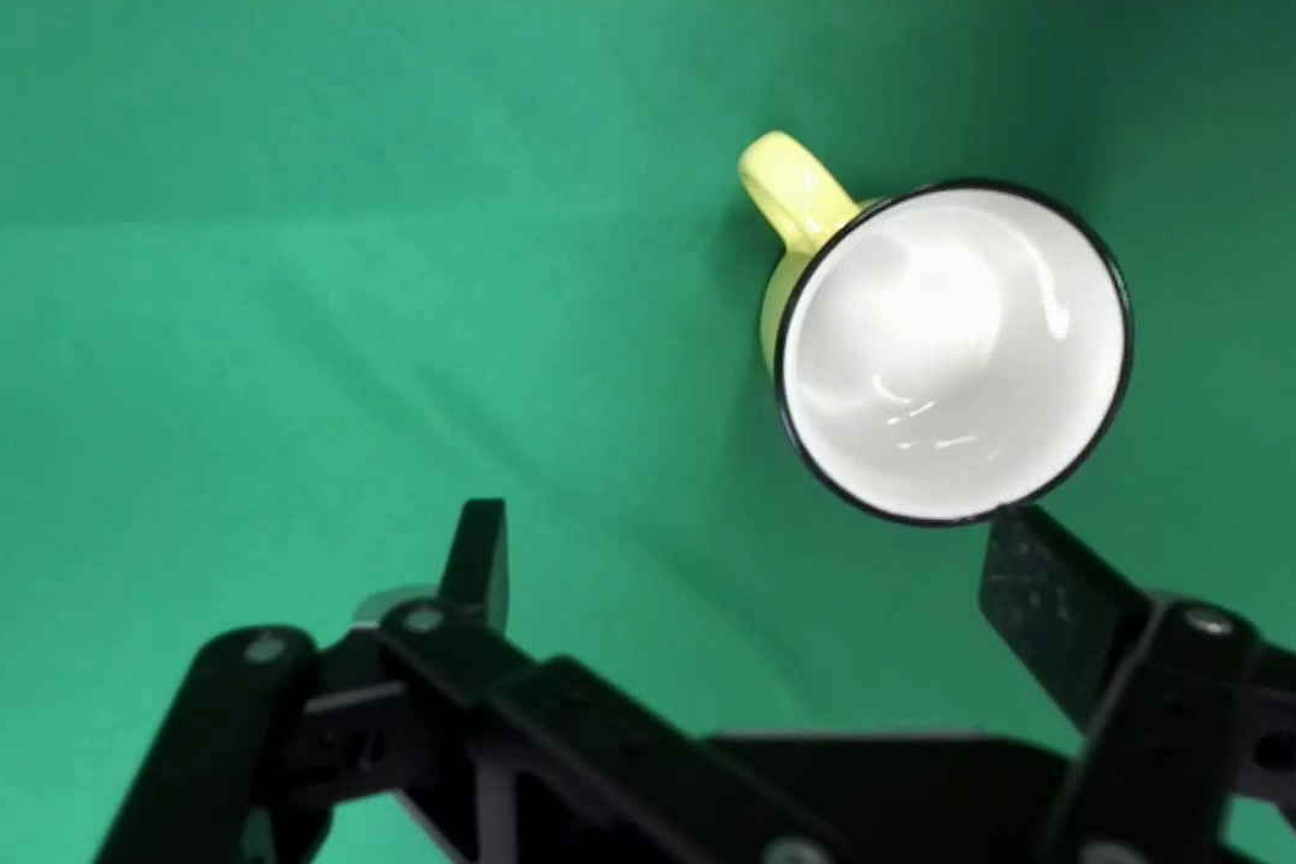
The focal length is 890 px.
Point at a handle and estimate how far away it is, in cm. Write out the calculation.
Position in the image: (804, 203)
Opposite edges: (763, 215), (821, 164)
Apparent size = √((821 - 763)² + (215 - 164)²) = 77 px
Real size ≈ 2.4 cm
Distance from the camera = focal length · real size / apparent size = 890 · 2.4 / 77 = 27.7 cm
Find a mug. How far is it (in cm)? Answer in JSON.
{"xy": [945, 321], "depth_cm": 31.2}
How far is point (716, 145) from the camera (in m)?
0.318
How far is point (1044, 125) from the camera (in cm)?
30.8
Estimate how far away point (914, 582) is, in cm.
35.5
